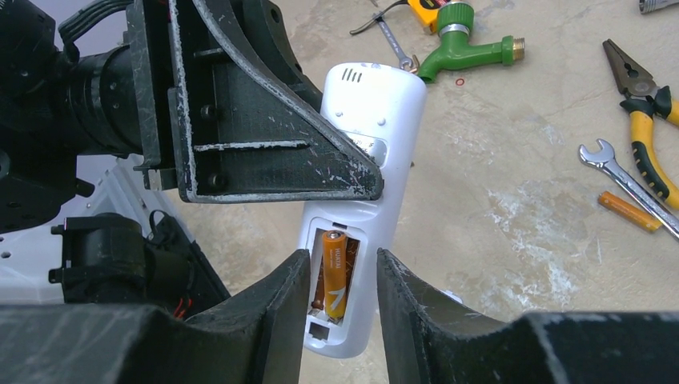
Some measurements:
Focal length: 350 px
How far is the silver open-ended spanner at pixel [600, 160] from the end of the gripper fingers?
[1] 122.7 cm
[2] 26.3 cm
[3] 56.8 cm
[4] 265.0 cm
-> [2] 26.3 cm
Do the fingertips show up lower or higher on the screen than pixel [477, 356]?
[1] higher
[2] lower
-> [1] higher
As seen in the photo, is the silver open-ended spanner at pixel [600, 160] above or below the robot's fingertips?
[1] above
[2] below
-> [1] above
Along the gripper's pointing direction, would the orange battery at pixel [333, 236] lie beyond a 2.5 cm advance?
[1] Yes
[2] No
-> [2] No
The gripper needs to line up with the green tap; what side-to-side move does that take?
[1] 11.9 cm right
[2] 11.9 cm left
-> [1] 11.9 cm right
